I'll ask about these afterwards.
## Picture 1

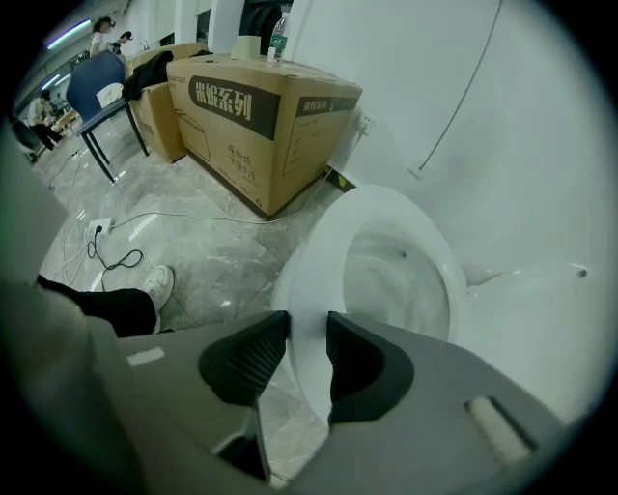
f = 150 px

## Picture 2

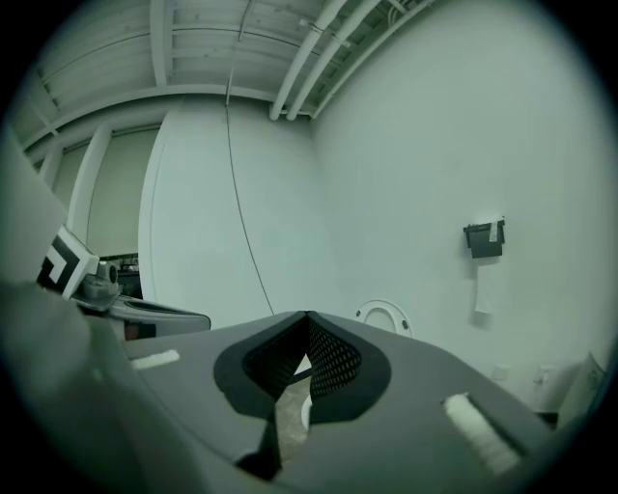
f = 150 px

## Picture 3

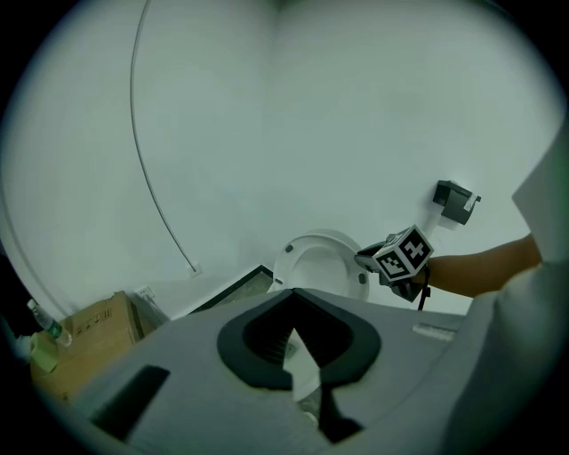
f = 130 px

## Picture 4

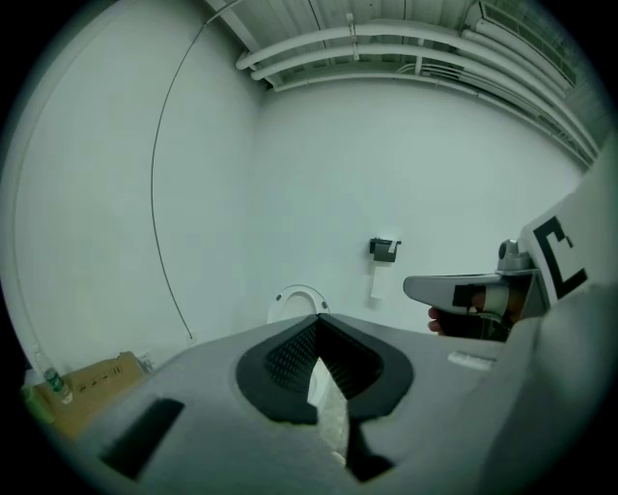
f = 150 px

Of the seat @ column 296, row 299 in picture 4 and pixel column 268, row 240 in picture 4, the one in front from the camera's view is the seat @ column 296, row 299 in picture 4.
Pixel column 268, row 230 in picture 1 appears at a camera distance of 0.644 metres.
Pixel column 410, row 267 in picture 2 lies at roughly 0.734 metres from the camera.
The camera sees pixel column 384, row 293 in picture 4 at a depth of 0.876 metres.
